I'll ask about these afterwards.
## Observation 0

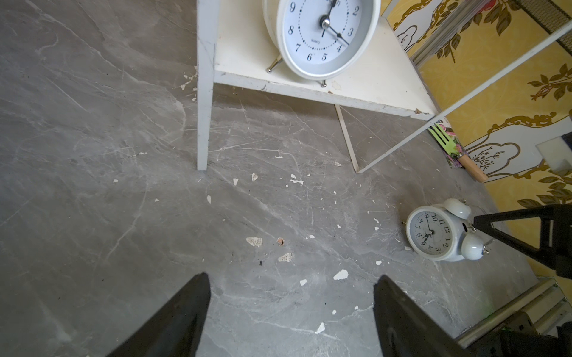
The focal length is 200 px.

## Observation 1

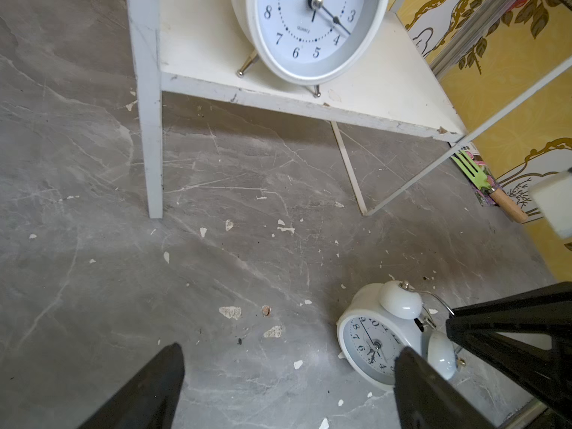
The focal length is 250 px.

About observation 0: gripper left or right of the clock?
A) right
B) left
B
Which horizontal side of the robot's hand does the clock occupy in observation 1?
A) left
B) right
B
